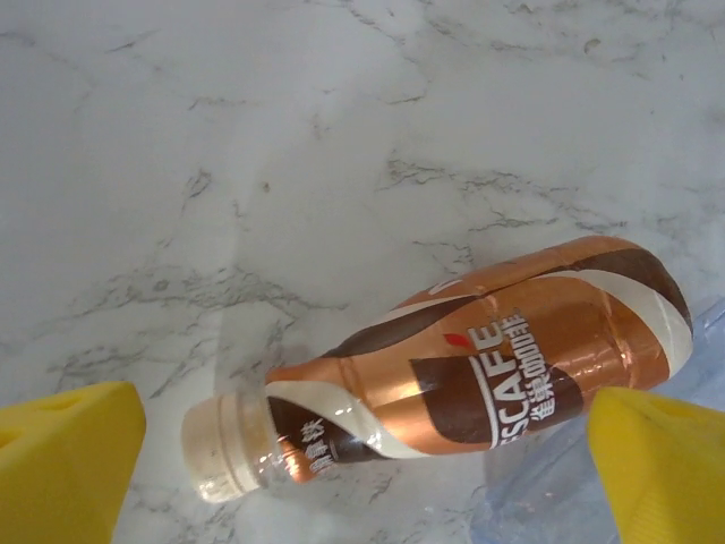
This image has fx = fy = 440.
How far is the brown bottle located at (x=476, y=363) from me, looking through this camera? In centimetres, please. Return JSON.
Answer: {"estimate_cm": 12.9}
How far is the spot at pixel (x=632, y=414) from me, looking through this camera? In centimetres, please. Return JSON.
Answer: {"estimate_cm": 8.1}
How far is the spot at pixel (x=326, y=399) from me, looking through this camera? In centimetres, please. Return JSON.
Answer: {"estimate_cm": 13.5}
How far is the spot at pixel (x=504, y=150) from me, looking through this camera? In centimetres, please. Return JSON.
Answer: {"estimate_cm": 21.6}
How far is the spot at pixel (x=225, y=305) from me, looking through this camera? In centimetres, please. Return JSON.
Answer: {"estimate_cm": 17.2}
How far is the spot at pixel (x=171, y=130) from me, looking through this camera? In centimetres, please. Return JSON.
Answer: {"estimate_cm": 18.4}
